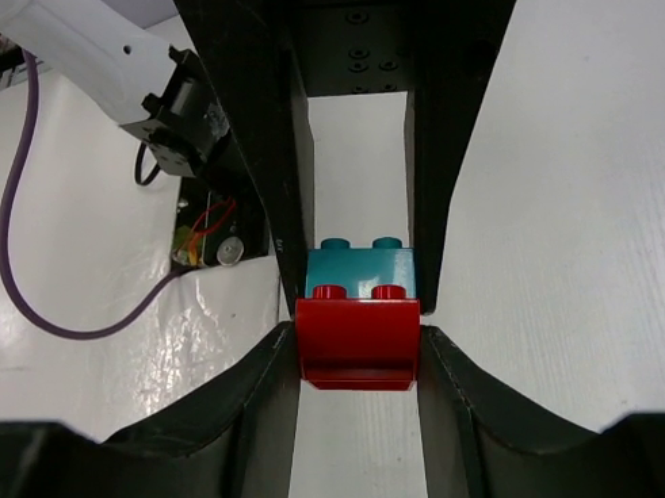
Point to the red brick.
[359, 336]
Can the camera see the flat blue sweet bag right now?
no
